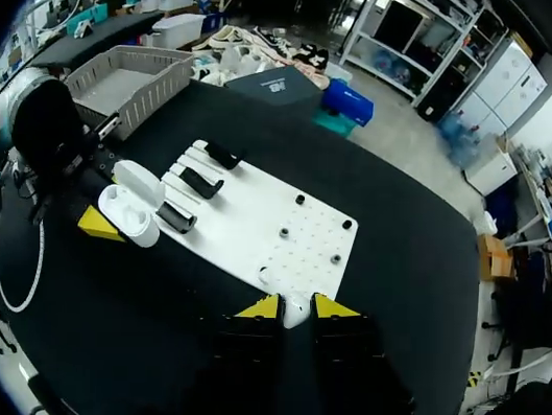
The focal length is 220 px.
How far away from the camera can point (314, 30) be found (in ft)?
9.935

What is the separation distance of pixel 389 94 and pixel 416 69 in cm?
57.7

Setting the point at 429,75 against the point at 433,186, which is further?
the point at 429,75

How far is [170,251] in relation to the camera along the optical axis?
0.267 m

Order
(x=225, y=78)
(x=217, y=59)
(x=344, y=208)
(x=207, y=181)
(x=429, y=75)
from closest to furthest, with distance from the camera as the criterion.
(x=207, y=181), (x=344, y=208), (x=225, y=78), (x=217, y=59), (x=429, y=75)

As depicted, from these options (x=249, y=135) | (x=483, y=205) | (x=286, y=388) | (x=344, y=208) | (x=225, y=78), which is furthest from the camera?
(x=483, y=205)

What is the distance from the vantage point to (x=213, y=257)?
0.880 ft

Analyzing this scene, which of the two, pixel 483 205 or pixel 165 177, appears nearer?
pixel 165 177

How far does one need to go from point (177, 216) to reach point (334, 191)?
24.9cm

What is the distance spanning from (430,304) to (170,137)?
1.826 ft

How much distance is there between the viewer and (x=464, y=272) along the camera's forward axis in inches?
13.43

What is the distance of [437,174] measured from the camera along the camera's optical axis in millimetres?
1792

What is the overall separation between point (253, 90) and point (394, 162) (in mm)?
1514

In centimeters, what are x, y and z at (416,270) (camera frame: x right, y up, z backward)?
(24.8, -11.2, -32.2)

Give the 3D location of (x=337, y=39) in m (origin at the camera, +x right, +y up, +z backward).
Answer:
(1.000, 3.012, -2.965)

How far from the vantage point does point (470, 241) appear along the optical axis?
0.388 meters

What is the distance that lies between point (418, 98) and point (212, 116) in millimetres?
3089

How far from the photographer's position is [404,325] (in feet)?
0.885

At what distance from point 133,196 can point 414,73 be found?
3.313 m

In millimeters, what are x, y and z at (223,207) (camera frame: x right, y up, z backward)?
(-73, 0, -302)

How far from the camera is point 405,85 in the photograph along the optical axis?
91.13 inches

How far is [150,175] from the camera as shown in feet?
0.414

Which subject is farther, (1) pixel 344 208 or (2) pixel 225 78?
(2) pixel 225 78
